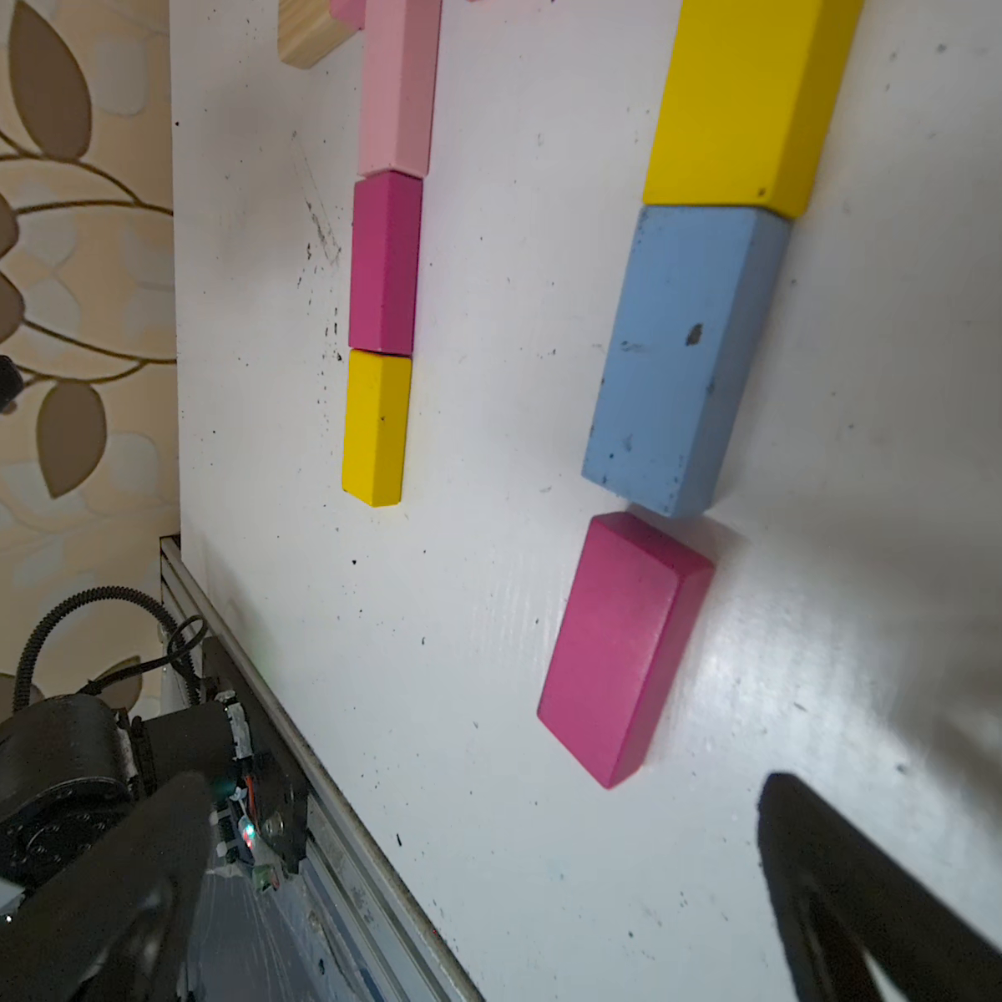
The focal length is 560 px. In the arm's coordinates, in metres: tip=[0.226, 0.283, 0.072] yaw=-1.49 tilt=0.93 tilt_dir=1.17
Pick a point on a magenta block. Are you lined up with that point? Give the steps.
Magenta block: pixel (619, 645)
Going straight down, the gripper lands at: (688, 698)
Gap right in the picture ≈ -0.010 m
Gap up in the picture ≈ 0.013 m
Picture right, in the arm's axes = (cos(yaw), sin(yaw)) = (cos(-1.49), sin(-1.49)) = (0.081, -0.997)
Picture up, in the arm's axes = (-sin(yaw), cos(yaw)) = (0.997, 0.081)
Move = gap right × picture right + gap up × picture up = -0.010 × (0.081, -0.997) + 0.013 × (0.997, 0.081) = (0.012, 0.011) m
Target = tip + move = (0.226, 0.283) + (0.012, 0.011) = (0.238, 0.294) m
Length of the move = √(0.012² + 0.011²) = 0.016 m
Lined up (within 0.02 m)? 0.016 < 0.02, so yes
